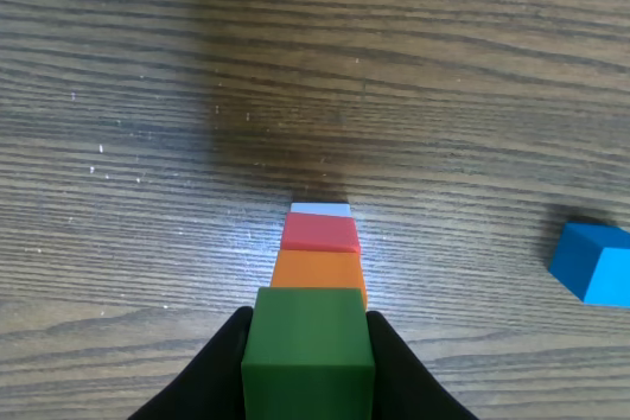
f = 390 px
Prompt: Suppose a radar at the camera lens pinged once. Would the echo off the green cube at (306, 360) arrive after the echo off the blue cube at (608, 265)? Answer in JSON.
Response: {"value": "no"}

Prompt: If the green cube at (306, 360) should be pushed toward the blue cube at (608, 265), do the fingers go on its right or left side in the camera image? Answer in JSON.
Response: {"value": "left"}

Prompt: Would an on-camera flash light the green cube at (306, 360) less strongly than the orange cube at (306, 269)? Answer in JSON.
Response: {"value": "no"}

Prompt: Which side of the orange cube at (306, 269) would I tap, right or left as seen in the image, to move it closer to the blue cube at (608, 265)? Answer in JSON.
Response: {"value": "left"}

